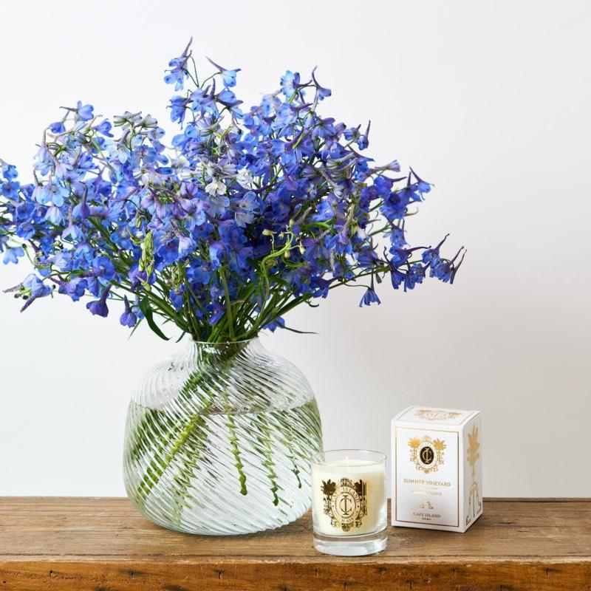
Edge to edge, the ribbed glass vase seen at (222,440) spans 0.8 ft.
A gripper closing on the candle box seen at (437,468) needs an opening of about 0.3 ft.
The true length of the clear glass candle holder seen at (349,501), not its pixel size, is 0.4 ft.
